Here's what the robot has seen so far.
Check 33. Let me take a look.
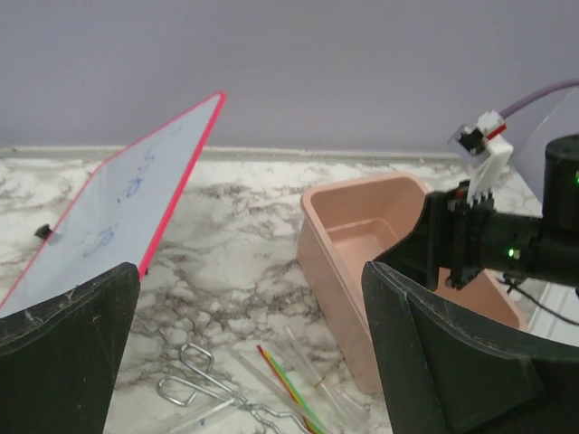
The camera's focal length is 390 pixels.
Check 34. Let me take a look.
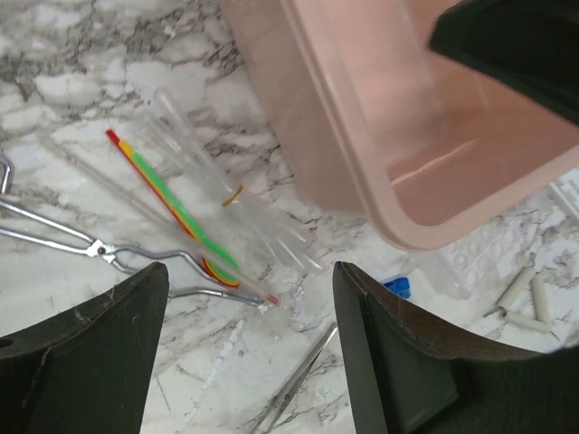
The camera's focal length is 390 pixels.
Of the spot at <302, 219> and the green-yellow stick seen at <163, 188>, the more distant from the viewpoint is the spot at <302, 219>.
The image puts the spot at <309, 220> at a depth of 32.7 centimeters.
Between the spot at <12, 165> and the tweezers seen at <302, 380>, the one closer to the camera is the spot at <12, 165>.
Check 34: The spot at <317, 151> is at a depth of 23.3 centimeters.
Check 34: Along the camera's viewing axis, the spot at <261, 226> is 31.2 centimeters out.
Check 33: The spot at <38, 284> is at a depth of 45.3 centimeters.
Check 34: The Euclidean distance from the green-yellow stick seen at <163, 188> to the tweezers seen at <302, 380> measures 19.2 centimeters.
